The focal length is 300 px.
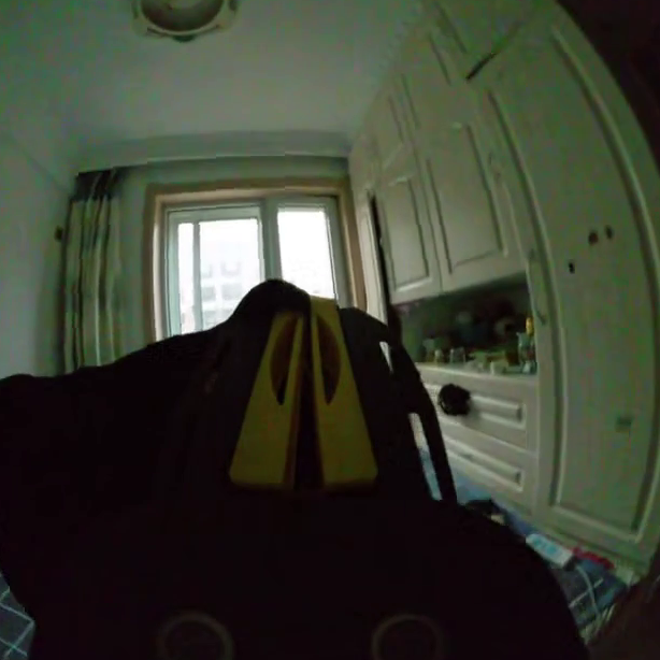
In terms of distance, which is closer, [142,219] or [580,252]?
[580,252]

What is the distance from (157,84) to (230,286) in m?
2.03

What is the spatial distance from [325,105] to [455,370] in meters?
2.40

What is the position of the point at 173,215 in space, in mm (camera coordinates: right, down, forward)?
(-1676, -1196, 2839)

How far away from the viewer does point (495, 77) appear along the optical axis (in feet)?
3.00

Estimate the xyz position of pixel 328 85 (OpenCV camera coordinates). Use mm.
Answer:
(-5, -1973, 1973)

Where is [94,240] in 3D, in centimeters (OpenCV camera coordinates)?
(-220.9, -79.2, 224.5)

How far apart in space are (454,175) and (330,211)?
191.9cm

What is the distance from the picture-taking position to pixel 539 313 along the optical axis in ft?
3.39

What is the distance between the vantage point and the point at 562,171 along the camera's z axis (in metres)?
0.79

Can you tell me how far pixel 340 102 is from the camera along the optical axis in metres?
2.20

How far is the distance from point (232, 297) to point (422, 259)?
6.427 ft

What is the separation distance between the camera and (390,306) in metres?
2.27

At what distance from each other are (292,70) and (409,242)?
5.252ft

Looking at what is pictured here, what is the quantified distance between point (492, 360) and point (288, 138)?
269.7 cm

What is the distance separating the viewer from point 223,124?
2.30 meters

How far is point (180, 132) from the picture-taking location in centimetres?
229.1

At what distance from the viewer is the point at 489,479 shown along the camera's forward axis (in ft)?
4.43

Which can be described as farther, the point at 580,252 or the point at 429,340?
the point at 429,340

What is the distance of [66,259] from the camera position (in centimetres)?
217.6

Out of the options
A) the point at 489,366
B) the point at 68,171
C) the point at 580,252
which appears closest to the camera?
the point at 580,252

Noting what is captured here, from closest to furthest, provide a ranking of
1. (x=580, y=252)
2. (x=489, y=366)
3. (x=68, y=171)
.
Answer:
(x=580, y=252) < (x=489, y=366) < (x=68, y=171)
